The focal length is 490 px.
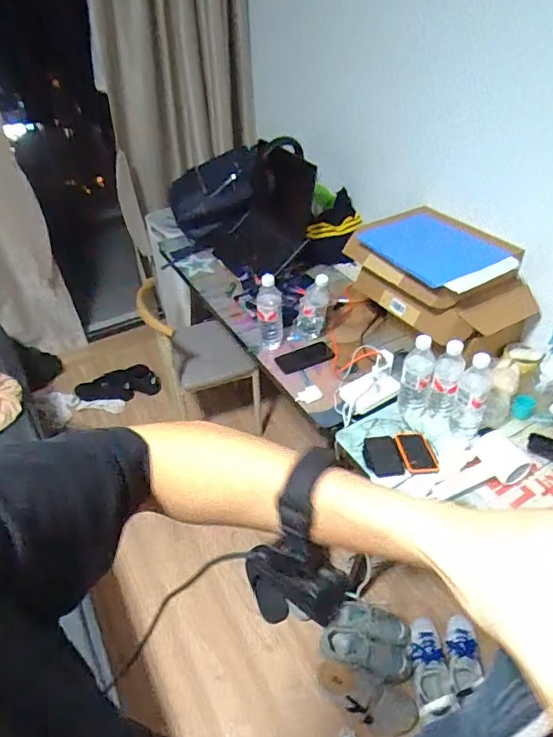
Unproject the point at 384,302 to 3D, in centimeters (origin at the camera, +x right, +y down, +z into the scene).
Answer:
(28.9, -17.6, 131.2)

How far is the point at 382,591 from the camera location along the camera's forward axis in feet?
5.163

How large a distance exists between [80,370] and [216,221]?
3.544 feet

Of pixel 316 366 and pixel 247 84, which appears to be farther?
pixel 247 84

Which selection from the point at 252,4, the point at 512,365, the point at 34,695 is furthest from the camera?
the point at 252,4

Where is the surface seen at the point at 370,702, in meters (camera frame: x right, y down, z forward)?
(0.246, 0.877, 1.285)

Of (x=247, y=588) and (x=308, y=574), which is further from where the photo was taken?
(x=247, y=588)

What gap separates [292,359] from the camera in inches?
54.37

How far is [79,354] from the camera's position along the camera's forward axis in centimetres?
239.9

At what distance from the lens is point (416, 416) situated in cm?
116.5

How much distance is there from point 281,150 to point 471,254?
66.4 cm

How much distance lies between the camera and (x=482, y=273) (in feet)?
3.658

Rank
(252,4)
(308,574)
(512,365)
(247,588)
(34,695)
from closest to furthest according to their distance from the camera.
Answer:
(34,695) < (308,574) < (512,365) < (252,4) < (247,588)

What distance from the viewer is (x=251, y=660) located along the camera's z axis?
143.4 centimetres

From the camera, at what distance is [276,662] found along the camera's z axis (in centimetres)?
142.0

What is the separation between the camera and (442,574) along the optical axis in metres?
0.260

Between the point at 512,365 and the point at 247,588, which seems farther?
the point at 247,588

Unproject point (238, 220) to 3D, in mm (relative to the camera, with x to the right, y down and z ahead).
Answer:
(-141, -546, 1808)

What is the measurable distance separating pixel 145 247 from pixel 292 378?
1.158m

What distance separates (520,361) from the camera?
1.231m

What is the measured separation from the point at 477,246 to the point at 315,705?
52.21 inches

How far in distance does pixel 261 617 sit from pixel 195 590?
0.745ft

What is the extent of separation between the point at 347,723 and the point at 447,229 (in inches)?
52.89
